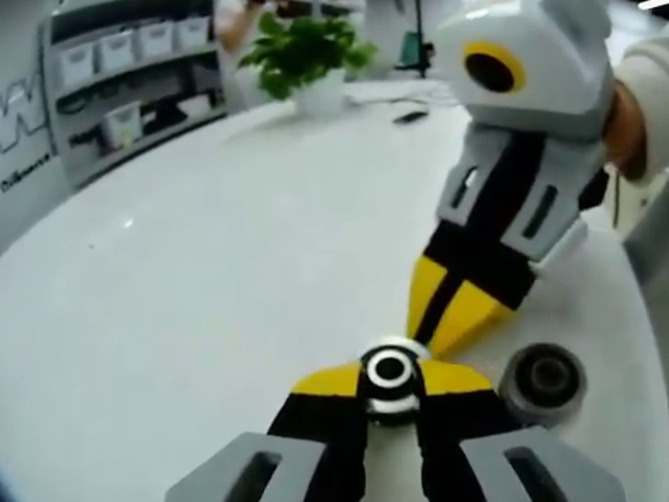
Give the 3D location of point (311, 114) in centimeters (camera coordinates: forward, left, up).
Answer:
(73.1, 7.1, 35.5)

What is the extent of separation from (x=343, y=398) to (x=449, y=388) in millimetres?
33

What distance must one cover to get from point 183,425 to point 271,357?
2.73 inches

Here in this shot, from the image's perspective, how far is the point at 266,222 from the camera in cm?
29.7

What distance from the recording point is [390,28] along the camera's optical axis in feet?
11.94

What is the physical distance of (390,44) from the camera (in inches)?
148.27

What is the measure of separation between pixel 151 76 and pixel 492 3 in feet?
9.17

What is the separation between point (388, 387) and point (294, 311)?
9.0cm

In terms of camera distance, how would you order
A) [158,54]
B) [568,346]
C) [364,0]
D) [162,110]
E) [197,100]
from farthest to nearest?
[364,0] → [197,100] → [162,110] → [158,54] → [568,346]

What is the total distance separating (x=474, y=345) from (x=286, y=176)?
32.6cm

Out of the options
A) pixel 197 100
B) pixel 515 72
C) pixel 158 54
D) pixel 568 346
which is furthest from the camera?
pixel 197 100

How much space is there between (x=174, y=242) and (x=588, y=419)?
1.210 feet

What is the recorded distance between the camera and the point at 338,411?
0.08 metres

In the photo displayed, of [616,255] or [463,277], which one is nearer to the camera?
[463,277]

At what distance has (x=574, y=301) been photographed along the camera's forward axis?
0.15 metres

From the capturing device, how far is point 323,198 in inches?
12.64

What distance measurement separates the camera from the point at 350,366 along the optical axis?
109mm

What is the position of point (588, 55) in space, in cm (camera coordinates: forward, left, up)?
(6.6, -9.7, 7.7)

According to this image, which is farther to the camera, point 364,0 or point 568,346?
point 364,0

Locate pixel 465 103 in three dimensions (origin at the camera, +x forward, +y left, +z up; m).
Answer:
(0.128, -0.065, 0.075)

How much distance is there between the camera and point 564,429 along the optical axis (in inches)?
3.56

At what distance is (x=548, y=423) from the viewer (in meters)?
0.09

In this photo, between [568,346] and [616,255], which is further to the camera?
[616,255]
